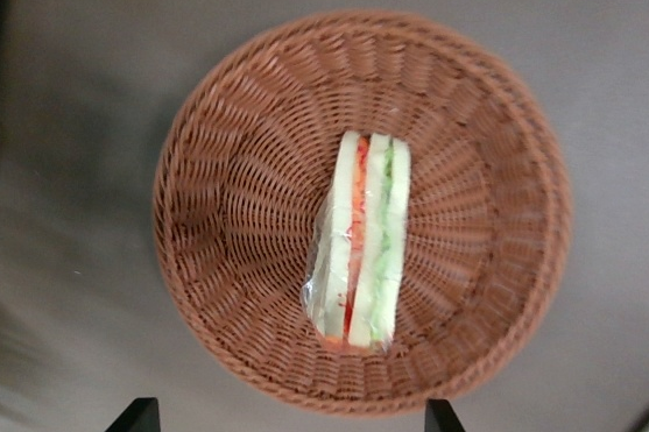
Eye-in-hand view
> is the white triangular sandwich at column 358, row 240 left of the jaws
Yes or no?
no
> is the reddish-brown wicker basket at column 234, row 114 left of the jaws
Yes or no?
yes
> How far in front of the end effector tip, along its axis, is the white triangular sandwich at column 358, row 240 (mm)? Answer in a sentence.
The remaining forward travel before the fingers are even with the white triangular sandwich at column 358, row 240 is 130 millimeters.
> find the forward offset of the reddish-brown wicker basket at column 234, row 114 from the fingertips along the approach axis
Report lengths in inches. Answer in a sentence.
Counting only the direction the gripper points, the reddish-brown wicker basket at column 234, row 114 is ahead of the jaw tips by 7.4 inches.
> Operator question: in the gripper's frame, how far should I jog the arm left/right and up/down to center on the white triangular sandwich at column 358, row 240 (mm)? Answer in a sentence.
To center the white triangular sandwich at column 358, row 240 on the tool axis, the gripper moves 31 millimeters right and 44 millimeters up.
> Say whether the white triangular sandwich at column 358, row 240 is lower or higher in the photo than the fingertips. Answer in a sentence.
The white triangular sandwich at column 358, row 240 is higher in the photo.
